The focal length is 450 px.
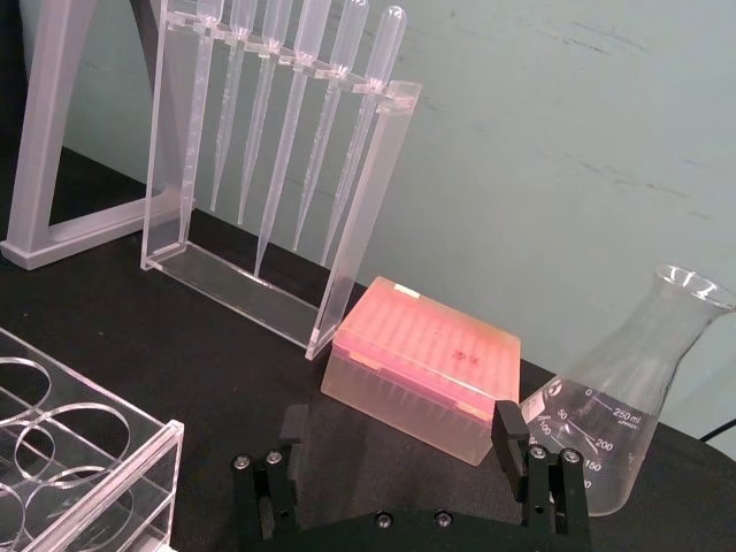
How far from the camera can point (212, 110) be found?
76.6 centimetres

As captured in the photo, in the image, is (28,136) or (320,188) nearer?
(28,136)

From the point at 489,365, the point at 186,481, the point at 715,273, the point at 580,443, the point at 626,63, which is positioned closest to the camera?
the point at 186,481

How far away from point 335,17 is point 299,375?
539mm

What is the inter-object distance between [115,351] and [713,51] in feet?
2.186

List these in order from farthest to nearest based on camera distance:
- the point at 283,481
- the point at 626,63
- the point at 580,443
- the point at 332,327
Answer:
1. the point at 626,63
2. the point at 332,327
3. the point at 580,443
4. the point at 283,481

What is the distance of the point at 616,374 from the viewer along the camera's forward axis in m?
0.249

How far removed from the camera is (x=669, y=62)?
1.727 feet

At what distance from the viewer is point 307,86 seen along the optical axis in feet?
2.263

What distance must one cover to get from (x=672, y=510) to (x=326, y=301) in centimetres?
26.7

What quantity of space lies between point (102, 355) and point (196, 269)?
0.353ft

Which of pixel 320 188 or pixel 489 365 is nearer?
pixel 489 365

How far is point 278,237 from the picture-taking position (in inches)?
32.87

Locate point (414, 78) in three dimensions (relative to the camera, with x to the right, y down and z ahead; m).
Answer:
(0.066, -0.277, 0.631)

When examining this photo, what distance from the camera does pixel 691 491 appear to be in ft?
1.038

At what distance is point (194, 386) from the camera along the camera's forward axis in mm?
269

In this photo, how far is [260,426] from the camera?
0.854 feet

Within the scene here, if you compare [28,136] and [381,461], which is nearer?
[381,461]

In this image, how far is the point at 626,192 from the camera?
604 mm

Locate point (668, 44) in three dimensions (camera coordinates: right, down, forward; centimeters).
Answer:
(34.9, -27.0, 52.0)

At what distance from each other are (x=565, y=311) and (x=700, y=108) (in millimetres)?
324

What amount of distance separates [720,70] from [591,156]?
156mm

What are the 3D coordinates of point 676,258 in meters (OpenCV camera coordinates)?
(0.425, -0.026, 0.616)
